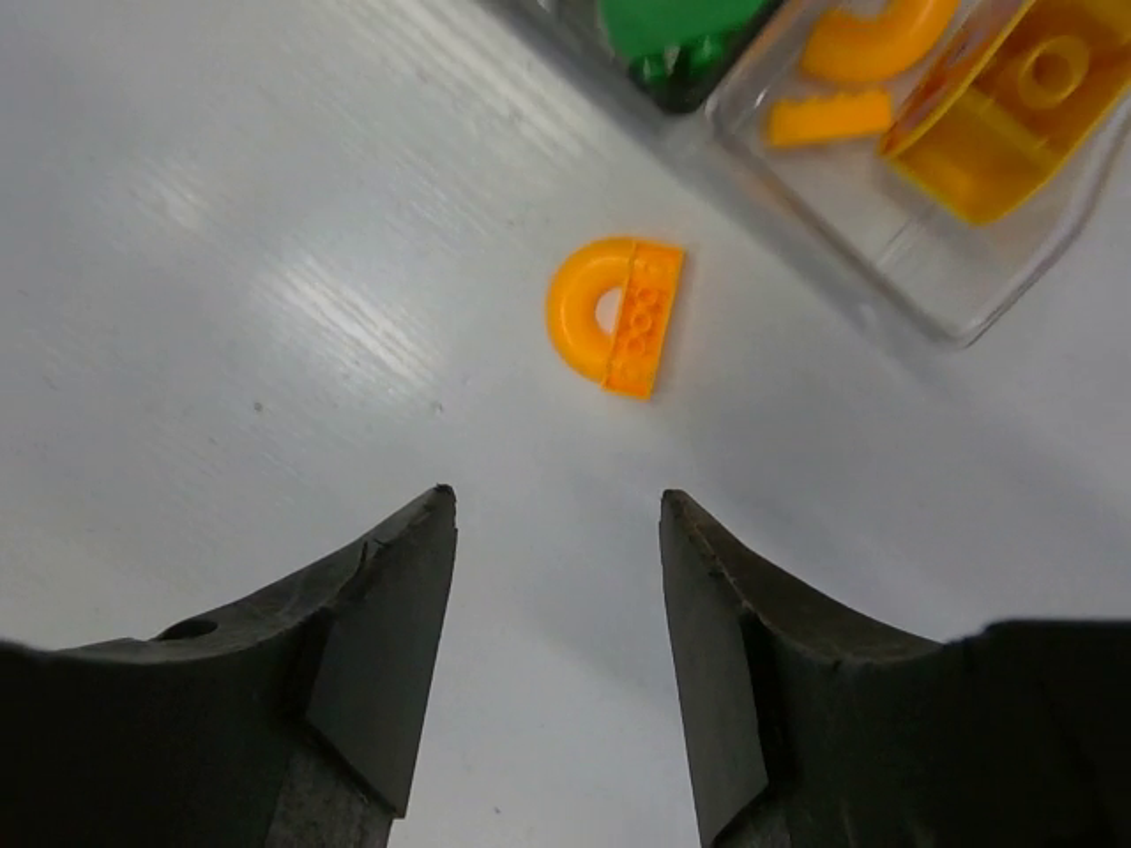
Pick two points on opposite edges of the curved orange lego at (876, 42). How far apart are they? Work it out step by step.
Physical size: about 3.7 cm
Opposite edges: (803, 54), (944, 31)
Apparent size = sqrt((944 - 803)^2 + (54 - 31)^2) = 143 px
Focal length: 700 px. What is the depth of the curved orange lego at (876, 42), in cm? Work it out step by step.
Distance = focal length * physical size / apparent size = 700 * 3.7 / 143 = 18.1 cm
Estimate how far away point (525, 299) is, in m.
0.22
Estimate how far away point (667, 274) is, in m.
0.21
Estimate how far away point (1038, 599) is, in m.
0.24
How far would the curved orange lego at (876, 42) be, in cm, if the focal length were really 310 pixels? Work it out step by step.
Distance = focal length * physical size / apparent size = 310 * 3.7 / 143 = 8.0 cm
